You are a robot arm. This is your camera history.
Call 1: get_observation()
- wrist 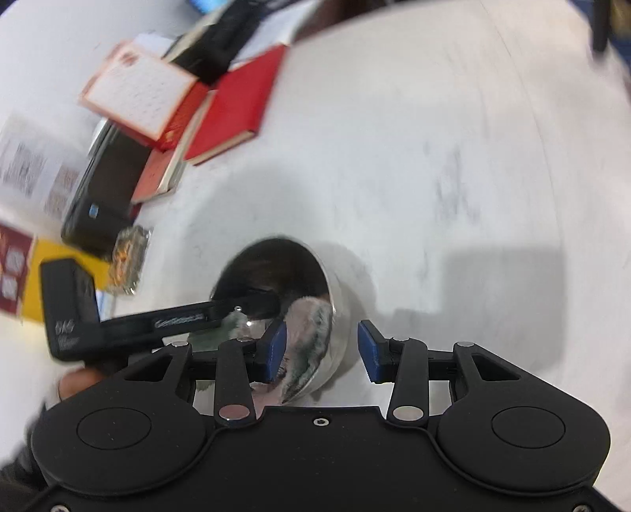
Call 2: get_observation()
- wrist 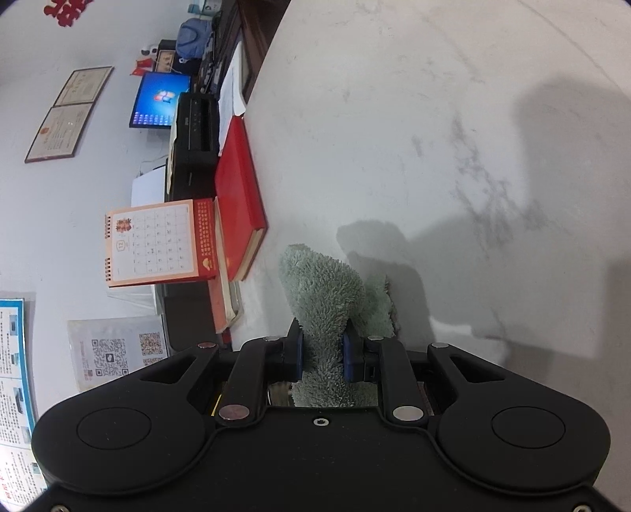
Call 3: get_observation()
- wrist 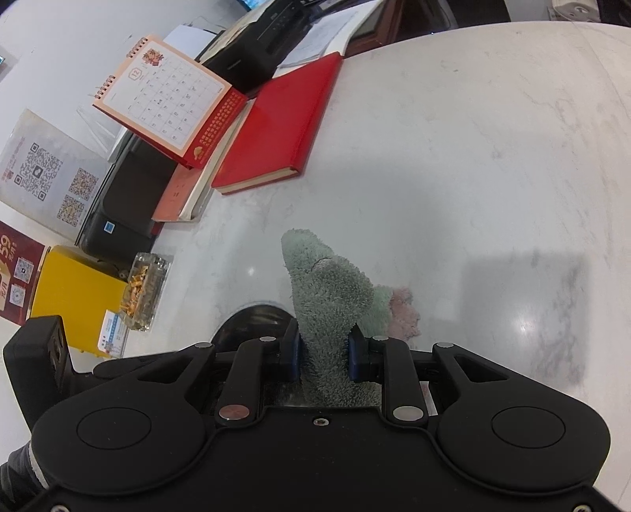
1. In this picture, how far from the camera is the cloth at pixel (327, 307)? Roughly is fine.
About 12 cm.
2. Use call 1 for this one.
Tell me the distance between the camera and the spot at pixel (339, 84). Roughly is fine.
About 33 cm.
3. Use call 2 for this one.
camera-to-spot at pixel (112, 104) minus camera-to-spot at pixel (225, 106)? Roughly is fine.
About 49 cm.
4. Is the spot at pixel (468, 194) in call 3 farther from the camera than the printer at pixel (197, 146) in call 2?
No.
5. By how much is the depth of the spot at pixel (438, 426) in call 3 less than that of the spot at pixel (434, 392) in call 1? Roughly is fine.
10 cm.
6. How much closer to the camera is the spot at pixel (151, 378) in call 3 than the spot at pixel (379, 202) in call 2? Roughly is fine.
13 cm.
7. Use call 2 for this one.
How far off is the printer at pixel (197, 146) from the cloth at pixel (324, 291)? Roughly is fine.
About 80 cm.
